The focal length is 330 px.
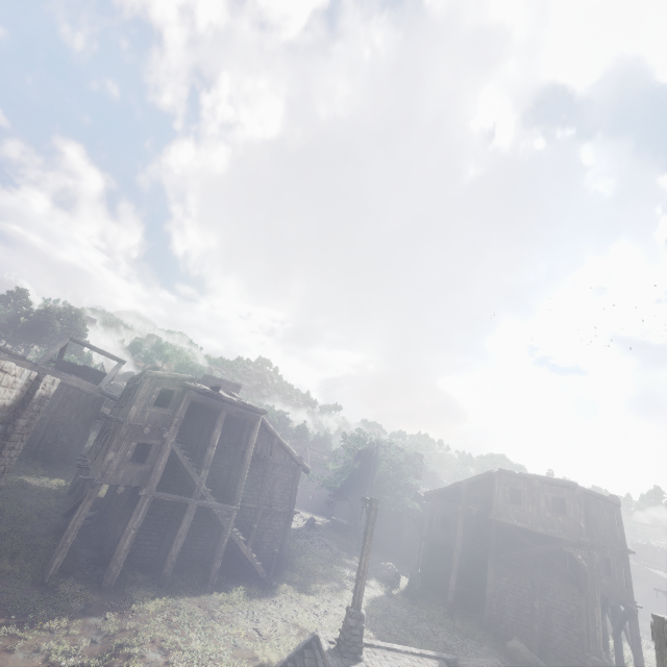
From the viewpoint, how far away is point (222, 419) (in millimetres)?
19156

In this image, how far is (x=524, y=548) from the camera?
21.8m

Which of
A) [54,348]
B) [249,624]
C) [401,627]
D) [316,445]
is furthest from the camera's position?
[316,445]

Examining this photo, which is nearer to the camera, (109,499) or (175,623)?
(175,623)

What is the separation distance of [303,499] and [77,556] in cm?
3804

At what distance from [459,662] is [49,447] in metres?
29.0

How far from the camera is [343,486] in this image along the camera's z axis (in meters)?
33.2

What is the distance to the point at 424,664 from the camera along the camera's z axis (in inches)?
464

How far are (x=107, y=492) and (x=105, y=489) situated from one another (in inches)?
35.7

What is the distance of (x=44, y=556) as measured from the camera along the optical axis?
15.0 metres

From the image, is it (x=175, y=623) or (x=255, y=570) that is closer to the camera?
(x=175, y=623)

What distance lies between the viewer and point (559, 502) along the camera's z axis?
1086 inches

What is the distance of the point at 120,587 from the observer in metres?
15.2

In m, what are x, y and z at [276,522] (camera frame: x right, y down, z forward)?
(-3.77, 12.55, 22.12)

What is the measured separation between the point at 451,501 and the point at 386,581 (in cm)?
846

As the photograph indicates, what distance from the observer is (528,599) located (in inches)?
811

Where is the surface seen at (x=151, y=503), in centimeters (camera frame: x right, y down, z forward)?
(-991, 928, 1817)

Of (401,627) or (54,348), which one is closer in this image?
(401,627)

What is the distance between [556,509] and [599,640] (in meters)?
16.6

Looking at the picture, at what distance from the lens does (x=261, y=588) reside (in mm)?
18578

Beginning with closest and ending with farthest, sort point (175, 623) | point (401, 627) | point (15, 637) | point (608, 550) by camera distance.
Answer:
point (15, 637), point (175, 623), point (401, 627), point (608, 550)

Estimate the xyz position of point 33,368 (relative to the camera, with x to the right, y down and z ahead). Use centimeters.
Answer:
(-2436, 284, 2711)

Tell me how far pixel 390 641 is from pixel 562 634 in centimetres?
1119
